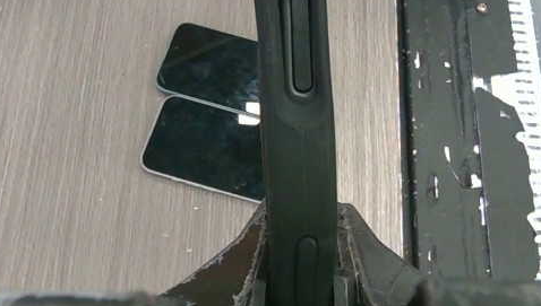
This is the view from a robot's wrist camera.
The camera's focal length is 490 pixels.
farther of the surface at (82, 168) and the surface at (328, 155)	surface at (82, 168)
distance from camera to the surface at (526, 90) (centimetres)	44
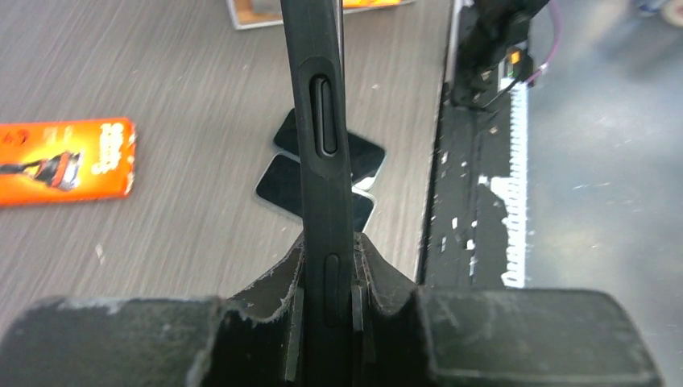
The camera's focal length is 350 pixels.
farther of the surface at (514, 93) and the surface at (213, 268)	surface at (514, 93)
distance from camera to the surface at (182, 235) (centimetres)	42
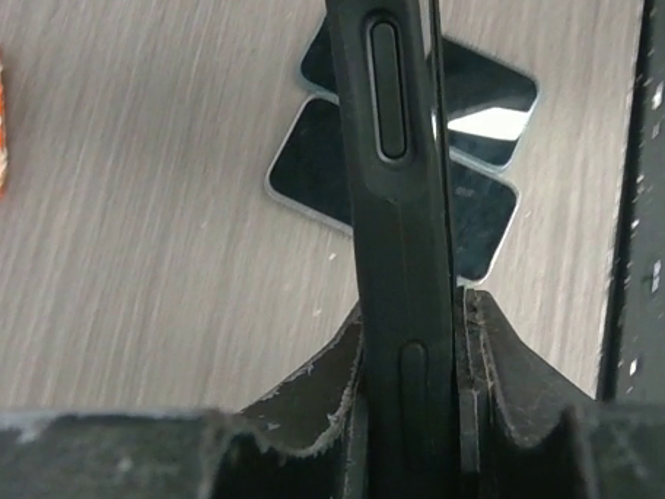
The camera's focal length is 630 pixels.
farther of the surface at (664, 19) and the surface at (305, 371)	surface at (664, 19)
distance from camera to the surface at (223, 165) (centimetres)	40
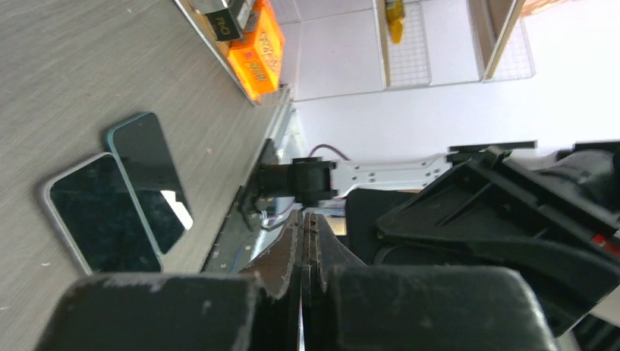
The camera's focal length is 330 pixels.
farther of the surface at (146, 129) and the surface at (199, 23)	surface at (199, 23)
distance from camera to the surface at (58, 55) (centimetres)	26
